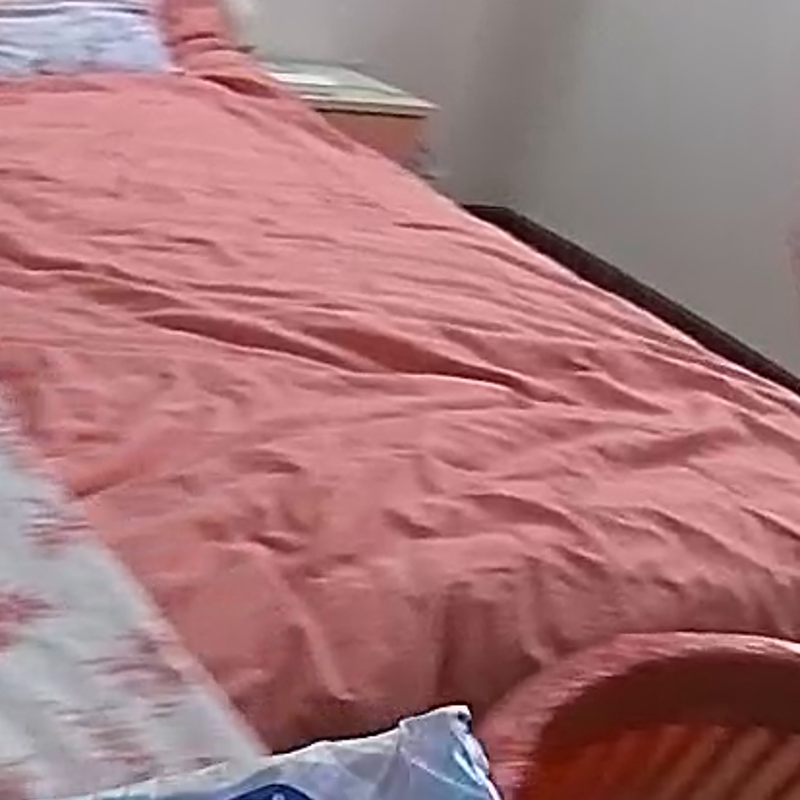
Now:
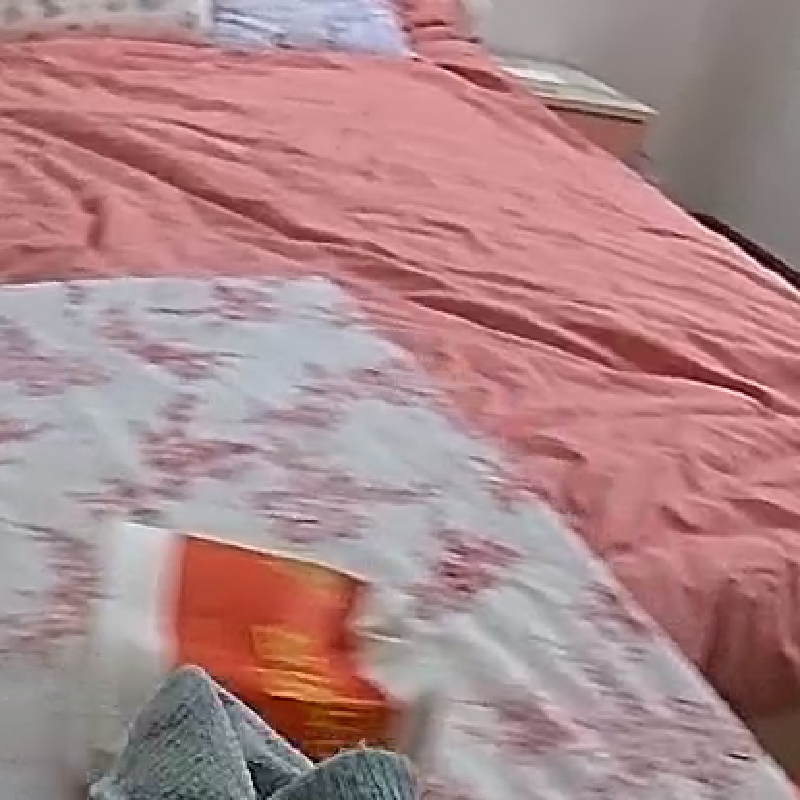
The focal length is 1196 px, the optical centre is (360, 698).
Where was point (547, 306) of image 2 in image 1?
[289, 313]
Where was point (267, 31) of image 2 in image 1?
[26, 58]
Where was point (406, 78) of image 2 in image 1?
[168, 93]
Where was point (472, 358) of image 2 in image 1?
[199, 375]
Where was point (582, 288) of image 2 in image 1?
[329, 291]
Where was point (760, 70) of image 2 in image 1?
[545, 56]
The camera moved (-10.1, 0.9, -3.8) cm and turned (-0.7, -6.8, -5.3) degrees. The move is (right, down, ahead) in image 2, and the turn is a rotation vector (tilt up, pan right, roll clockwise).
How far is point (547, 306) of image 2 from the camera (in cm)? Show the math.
Match in image 1: (289, 313)
Lens distortion: too large to triangulate
Estimated depth: about 126.8 cm
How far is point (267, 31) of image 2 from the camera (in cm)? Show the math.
Match in image 1: (26, 58)
Lens distortion: too large to triangulate
Estimated depth: about 200.2 cm
